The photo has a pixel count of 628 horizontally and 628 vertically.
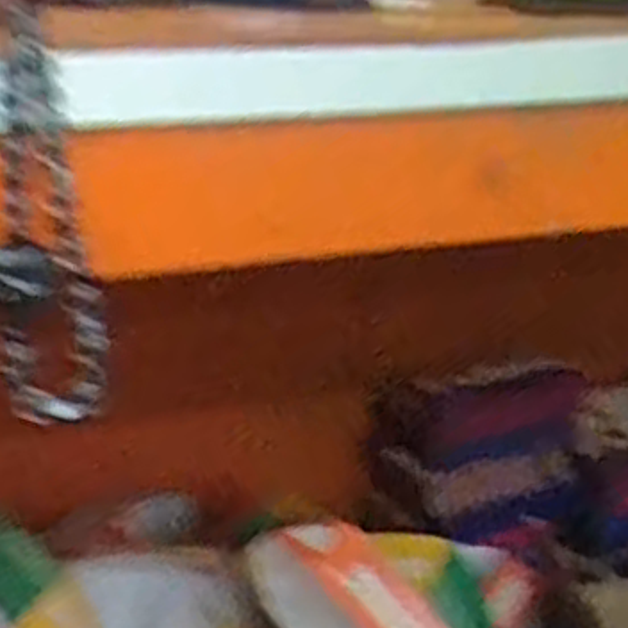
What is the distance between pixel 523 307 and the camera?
3.127 feet

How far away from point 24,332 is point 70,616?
39.5cm

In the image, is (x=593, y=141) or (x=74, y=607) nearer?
(x=593, y=141)

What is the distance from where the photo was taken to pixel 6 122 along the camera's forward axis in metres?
0.346

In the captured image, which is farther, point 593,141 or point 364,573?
point 364,573

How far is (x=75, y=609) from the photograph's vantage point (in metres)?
0.719

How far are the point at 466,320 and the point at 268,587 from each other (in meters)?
0.351

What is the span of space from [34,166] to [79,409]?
7.7 cm

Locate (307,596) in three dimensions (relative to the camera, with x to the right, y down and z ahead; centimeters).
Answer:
(-0.4, 17.0, 71.6)

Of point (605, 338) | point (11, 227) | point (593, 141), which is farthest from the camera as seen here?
point (605, 338)

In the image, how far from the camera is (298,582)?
71.4cm

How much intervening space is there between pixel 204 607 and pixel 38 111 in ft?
1.769

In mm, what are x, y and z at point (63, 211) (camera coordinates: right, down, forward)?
(-76, -31, 357)

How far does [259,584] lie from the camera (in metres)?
0.747

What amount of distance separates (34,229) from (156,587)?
1.702 feet

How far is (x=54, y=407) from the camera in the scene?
14.58 inches

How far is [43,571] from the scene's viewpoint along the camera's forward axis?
0.713m

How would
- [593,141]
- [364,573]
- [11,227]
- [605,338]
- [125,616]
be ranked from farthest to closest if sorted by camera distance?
[605,338] > [125,616] > [364,573] > [593,141] > [11,227]

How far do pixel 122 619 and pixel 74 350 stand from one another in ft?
1.723

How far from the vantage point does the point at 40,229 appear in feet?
1.181

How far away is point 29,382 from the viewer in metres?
0.368

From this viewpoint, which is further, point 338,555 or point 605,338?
point 605,338

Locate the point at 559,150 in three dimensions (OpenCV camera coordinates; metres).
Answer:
(0.085, -0.057, 0.410)
